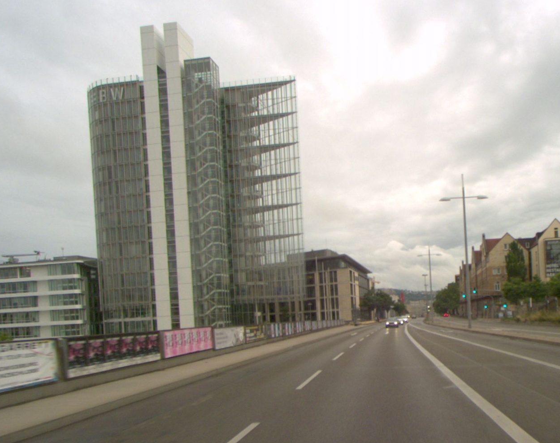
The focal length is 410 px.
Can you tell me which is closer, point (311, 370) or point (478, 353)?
point (311, 370)

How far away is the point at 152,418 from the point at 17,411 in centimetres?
264

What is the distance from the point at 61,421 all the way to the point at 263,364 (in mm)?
8709

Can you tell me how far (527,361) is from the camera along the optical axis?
35.3ft

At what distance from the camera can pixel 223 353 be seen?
1785cm

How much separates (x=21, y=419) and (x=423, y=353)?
11.9m

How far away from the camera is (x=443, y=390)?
7511mm

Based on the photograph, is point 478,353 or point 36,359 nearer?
point 36,359

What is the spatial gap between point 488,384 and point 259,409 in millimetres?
4943

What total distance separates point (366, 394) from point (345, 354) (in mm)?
9339

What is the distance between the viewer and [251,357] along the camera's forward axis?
55.0 ft

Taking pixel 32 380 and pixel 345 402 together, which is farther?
pixel 32 380

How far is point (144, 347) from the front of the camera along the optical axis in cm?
1245

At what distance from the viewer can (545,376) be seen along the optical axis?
8091 mm

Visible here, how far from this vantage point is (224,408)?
781 cm

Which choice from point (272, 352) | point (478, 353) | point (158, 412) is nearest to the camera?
point (158, 412)

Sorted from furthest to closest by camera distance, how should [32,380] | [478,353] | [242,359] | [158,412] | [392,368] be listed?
[242,359] > [478,353] > [392,368] > [32,380] > [158,412]

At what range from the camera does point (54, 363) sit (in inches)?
369

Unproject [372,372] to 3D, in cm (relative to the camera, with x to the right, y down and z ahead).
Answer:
(261, 428, 1101)

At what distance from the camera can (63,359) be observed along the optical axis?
965 centimetres

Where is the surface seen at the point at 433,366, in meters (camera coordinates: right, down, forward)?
(4.52, 4.20, 10.96)

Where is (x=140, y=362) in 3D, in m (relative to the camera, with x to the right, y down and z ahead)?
(-3.76, 3.98, 12.16)

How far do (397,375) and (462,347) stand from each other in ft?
27.1
